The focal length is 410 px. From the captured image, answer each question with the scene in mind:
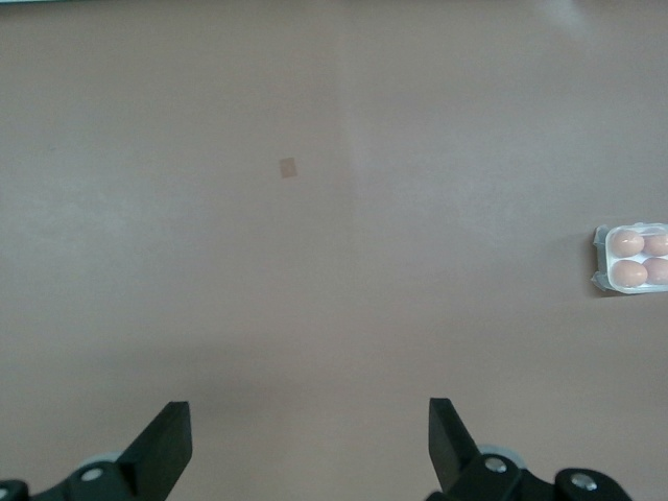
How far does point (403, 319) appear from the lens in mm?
633

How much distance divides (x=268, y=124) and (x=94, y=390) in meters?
0.497

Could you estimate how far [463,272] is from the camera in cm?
63.4

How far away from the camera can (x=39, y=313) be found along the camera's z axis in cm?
62.5

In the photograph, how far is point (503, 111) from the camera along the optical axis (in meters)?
0.632

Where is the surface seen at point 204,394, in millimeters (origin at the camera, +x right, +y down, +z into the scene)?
(-208, 217, 630)

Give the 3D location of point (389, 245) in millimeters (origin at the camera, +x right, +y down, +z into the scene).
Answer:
(82, -14, 631)

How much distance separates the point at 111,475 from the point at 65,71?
718mm

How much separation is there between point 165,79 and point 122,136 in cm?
11.0

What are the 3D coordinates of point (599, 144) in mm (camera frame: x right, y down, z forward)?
(416, -175, 635)

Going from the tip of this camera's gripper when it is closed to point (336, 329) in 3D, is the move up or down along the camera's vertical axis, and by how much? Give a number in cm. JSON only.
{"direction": "down", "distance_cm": 5.4}

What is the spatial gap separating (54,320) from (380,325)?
0.508 m

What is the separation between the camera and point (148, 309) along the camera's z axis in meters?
0.627

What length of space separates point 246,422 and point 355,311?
0.798ft

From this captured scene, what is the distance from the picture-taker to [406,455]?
2.084 feet

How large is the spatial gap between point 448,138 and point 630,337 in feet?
1.416

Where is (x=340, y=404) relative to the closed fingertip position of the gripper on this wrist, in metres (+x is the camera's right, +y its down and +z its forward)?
(0.016, 0.172, 0.468)

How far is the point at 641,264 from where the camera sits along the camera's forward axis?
604 millimetres

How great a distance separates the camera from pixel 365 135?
629 mm

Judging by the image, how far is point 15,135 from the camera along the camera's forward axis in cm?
62.1

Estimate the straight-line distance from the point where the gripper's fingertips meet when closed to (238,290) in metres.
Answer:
0.486

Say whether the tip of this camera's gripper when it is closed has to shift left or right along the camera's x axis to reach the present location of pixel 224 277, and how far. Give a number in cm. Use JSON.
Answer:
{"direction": "left", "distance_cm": 16.4}
